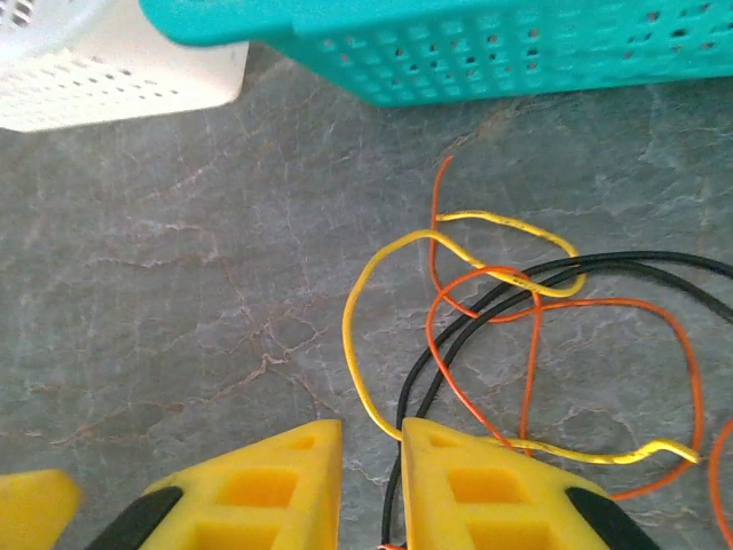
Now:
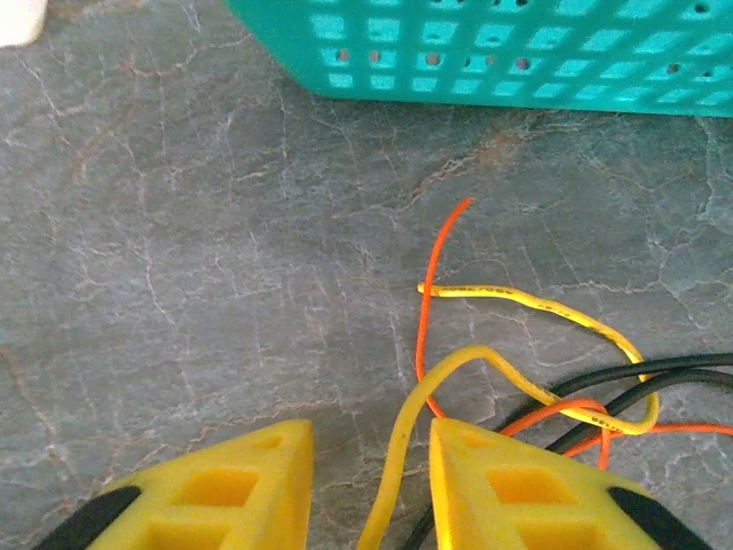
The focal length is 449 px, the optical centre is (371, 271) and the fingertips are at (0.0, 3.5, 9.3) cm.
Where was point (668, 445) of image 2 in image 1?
[597, 315]
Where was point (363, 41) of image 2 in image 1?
[365, 66]
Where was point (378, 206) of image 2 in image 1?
[413, 170]
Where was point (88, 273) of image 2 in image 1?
[260, 219]
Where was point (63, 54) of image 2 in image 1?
[250, 103]
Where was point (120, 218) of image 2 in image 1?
[275, 188]
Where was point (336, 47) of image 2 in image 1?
[359, 74]
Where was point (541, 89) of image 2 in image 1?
[501, 84]
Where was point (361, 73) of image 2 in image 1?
[389, 92]
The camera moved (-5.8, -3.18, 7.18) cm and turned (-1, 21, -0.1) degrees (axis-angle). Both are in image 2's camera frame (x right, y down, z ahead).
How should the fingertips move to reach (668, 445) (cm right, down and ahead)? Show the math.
Same point in image 1: (597, 315)
Lens distortion: small
With the camera's turn undone = (597, 315) rotated by (1, -21, 0.1) degrees = (416, 303)
Parallax in x = 416 - 668 = -252 px
Pixels from centre = 416 - 371 = 45 px
Depth = (focal length × move right - pixels from centre × move ahead) / parallax = (449 × (-5.8) - 45 × 7.18) / (-252) = (-2604.2 - 323.1) / (-252) = -2927.3 / (-252) = 11.6 cm
Right of the camera = (x - centre x) × depth / focal length = (668 - 371) × 11.6 / 449 = 7.7 cm
Down from the camera = (y - centre y) × depth / focal length = (445 - 271) × 11.6 / 449 = 4.5 cm
From the fingertips = (right, down, depth) - fingertips = (7.7, 4.5, 11.6) - (0.0, 3.5, 9.3) = (7.7, 1.0, 2.3) cm
Between the fingers? no
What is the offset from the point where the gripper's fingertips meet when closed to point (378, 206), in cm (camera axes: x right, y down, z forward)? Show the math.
Same point in image 1: (413, 170)
Lens distortion: small
With the camera's turn undone = (413, 170) rotated by (1, -21, 0.1) degrees = (245, 158)
Parallax in x = 245 - 378 = -133 px
Pixels from centre = 245 - 371 = -126 px
Depth = (focal length × move right - pixels from centre × move ahead) / parallax = (449 × (-5.8) - (-126) × 7.18) / (-133) = (-2604.2 - (-904.68)) / (-133) = -1699.52 / (-133) = 12.8 cm
Right of the camera = (x - centre x) × depth / focal length = (378 - 371) × 12.8 / 449 = 0.2 cm
Down from the camera = (y - centre y) × depth / focal length = (206 - 271) × 12.8 / 449 = -1.9 cm
From the fingertips = (right, down, depth) - fingertips = (0.2, -1.9, 12.8) - (0.0, 3.5, 9.3) = (0.2, -5.4, 3.5) cm
Between the fingers? no
